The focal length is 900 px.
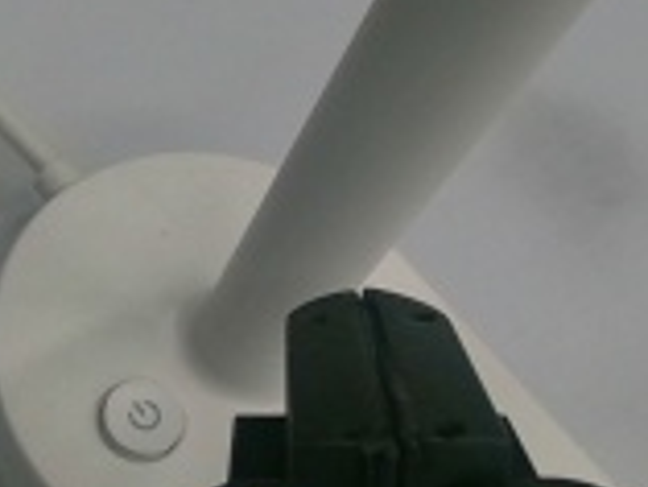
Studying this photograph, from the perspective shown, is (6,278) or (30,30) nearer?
(6,278)

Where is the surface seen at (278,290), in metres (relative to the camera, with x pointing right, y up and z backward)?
(-0.008, -0.008, -0.149)

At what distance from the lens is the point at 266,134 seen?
260 mm

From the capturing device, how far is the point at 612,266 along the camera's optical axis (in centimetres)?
28.7

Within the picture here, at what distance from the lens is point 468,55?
10.8 cm

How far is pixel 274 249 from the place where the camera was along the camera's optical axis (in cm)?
14.3

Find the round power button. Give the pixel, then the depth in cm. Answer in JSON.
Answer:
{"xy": [142, 423], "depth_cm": 16.3}

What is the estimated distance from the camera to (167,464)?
163 millimetres

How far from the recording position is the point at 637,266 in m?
0.290

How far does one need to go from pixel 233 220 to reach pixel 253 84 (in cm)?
8.1

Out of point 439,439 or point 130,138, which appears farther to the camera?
point 130,138

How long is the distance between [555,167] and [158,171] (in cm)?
15.1

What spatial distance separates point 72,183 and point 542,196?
15.5cm

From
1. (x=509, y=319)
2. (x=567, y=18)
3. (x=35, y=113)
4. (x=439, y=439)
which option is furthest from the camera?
(x=509, y=319)

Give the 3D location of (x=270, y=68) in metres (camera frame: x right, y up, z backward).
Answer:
(-0.017, 0.052, -0.275)

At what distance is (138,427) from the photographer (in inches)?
6.38

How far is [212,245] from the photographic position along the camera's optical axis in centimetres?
19.3

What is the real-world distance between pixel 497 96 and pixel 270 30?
0.180m
